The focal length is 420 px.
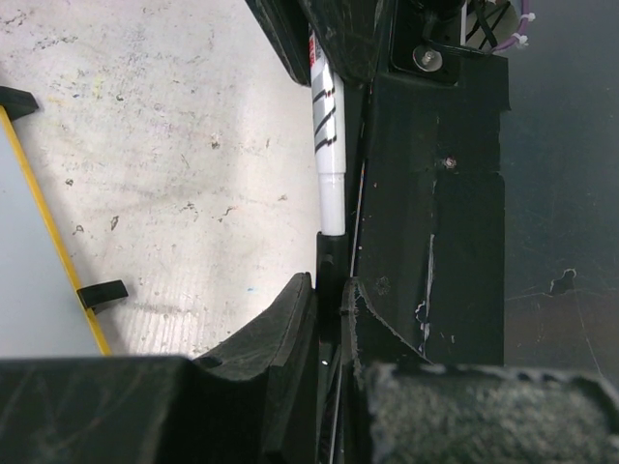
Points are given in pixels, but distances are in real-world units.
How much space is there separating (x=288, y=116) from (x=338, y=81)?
0.787ft

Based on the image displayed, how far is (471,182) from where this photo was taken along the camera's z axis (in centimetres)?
37.0

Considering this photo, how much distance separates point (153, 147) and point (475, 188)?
0.274 m

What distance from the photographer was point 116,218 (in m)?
0.318

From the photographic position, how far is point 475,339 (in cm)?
33.3

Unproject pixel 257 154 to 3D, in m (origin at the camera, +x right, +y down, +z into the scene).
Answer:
(-0.041, -0.064, 0.348)

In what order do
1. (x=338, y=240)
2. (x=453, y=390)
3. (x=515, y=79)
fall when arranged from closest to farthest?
(x=453, y=390), (x=338, y=240), (x=515, y=79)

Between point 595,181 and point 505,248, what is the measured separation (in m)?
0.133

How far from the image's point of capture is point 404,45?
0.391 metres

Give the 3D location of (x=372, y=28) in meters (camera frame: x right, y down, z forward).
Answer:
(0.019, -0.059, 0.120)

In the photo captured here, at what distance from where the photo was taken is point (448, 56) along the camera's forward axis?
397mm

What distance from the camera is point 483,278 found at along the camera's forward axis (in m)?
0.347

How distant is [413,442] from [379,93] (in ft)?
1.255

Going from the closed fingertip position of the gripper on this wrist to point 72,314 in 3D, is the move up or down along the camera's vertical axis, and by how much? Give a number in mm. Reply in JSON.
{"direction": "down", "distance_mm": 32}

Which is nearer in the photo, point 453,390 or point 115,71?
point 453,390

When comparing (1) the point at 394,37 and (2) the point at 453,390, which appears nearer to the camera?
(2) the point at 453,390

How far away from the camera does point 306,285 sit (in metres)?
0.129

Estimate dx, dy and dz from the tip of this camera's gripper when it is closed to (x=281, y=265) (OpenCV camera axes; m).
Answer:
(-0.028, 0.007, 0.178)

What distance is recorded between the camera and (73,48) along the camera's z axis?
0.347m

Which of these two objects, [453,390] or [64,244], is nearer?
[453,390]

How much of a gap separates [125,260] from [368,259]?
0.183 m

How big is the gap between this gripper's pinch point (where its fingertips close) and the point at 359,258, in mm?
191

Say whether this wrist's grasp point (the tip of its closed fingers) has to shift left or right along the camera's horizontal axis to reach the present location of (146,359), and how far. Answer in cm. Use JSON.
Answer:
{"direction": "left", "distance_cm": 2.1}

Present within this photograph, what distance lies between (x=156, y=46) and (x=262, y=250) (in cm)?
19.4

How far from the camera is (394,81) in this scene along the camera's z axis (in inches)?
15.16

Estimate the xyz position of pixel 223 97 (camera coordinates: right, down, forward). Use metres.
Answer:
(-0.070, -0.112, 0.356)

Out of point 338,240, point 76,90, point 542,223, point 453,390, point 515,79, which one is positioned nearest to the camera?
point 453,390
